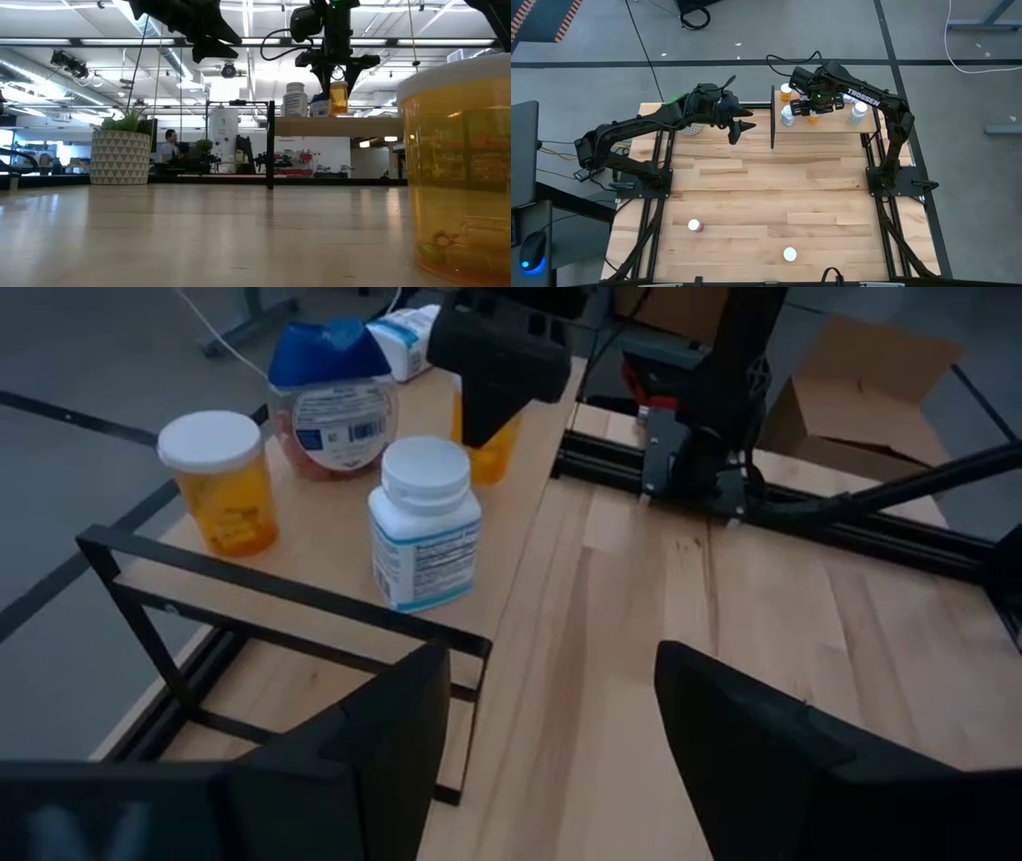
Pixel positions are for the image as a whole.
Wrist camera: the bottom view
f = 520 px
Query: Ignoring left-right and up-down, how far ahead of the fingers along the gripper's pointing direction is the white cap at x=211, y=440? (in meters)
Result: About 0.158m along the axis.
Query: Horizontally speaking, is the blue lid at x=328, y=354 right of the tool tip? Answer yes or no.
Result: no
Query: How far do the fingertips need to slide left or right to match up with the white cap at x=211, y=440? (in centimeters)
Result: Maybe 15.7cm left.
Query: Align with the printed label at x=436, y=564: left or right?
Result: Left, I think.
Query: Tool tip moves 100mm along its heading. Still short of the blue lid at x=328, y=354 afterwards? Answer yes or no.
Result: yes
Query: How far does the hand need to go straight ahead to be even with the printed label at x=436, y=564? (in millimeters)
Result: 145mm.
